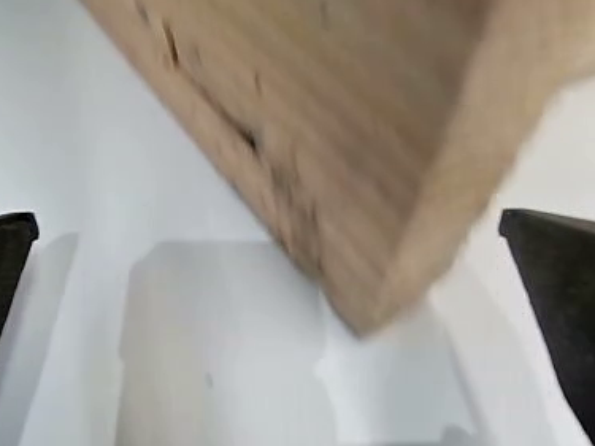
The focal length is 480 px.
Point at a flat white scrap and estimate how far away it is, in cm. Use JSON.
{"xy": [387, 399], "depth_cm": 10.9}
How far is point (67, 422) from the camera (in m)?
0.102
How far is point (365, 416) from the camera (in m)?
0.107
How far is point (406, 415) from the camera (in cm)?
10.7
